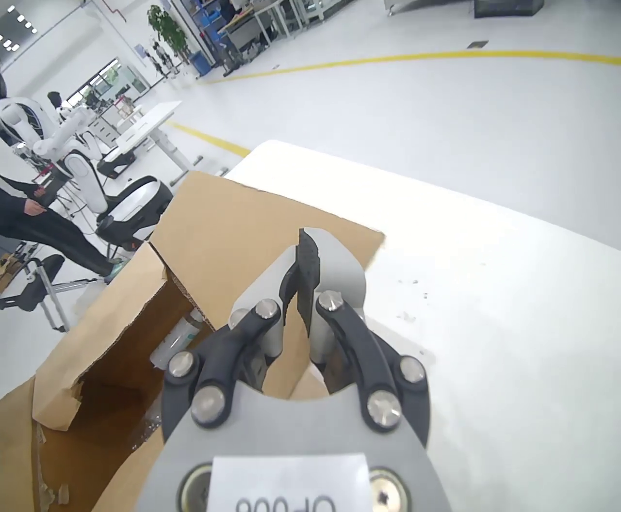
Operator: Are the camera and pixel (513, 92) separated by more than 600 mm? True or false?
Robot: True
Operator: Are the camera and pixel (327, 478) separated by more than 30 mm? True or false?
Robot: True
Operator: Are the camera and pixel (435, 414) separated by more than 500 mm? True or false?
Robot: False
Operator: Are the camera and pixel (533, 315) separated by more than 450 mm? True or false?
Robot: False
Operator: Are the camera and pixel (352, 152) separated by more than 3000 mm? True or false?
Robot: False
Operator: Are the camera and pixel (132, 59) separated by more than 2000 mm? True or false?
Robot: True
